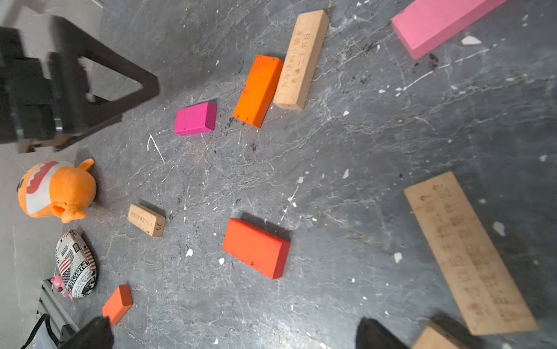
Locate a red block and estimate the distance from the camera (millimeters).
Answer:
(257, 247), 214 millimeters

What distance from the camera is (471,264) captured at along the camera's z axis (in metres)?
0.147

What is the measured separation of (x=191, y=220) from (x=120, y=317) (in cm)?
18.8

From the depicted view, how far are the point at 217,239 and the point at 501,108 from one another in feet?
0.759

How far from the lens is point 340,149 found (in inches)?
8.21

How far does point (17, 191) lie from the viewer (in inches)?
17.70

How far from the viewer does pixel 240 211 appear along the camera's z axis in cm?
25.0

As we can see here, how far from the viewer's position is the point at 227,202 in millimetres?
260

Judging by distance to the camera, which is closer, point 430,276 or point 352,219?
point 430,276

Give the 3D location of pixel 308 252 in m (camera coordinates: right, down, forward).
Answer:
(0.022, 0.059, 0.207)

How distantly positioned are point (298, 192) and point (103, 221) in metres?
0.389

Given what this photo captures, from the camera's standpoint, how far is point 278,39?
0.861ft

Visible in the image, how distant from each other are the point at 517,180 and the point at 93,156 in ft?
2.007

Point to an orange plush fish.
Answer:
(56,188)

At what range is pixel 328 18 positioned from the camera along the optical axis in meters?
0.230

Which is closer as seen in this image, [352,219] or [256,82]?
[352,219]

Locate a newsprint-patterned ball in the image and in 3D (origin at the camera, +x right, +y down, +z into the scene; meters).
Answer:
[76, 264], at (-0.357, 0.147, 0.389)

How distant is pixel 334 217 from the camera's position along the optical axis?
0.202 m

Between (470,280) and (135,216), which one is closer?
(470,280)

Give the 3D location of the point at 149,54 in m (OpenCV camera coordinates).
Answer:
(-0.223, -0.192, 0.410)
